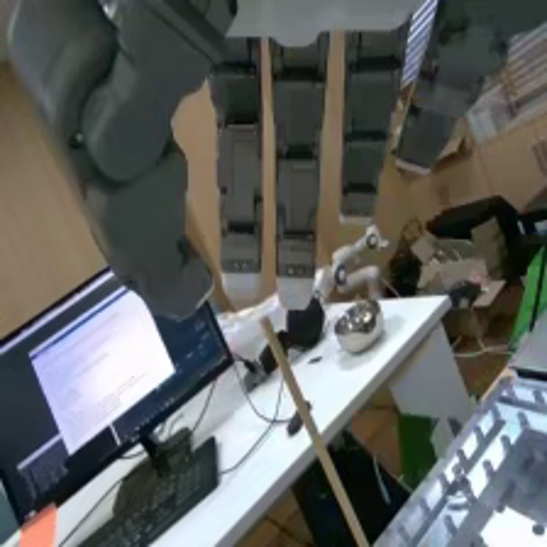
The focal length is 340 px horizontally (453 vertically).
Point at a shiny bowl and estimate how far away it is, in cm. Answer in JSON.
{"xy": [357, 326], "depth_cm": 72.3}
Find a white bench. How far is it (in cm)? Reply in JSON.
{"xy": [262, 457], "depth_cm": 60.9}
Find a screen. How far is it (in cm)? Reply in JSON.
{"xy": [98, 372], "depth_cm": 81.2}
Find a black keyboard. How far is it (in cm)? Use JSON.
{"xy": [152, 499], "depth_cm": 68.9}
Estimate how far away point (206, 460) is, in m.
0.689
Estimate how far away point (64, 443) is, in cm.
78.0
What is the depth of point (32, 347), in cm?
79.6
